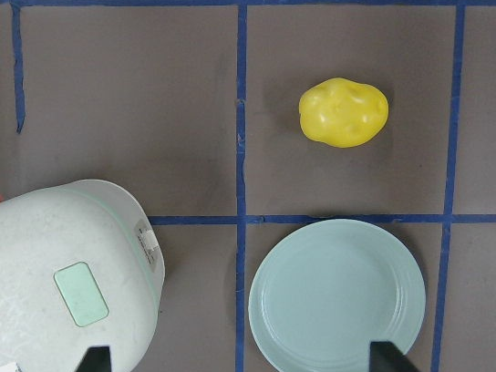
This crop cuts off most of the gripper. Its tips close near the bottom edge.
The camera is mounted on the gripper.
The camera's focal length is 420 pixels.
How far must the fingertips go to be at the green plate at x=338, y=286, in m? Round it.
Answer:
0.37 m
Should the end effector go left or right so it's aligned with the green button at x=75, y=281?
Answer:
Left
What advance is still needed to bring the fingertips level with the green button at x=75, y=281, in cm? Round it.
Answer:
14 cm
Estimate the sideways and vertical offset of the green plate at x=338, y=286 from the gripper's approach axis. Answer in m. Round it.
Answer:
0.14 m right, 0.08 m down
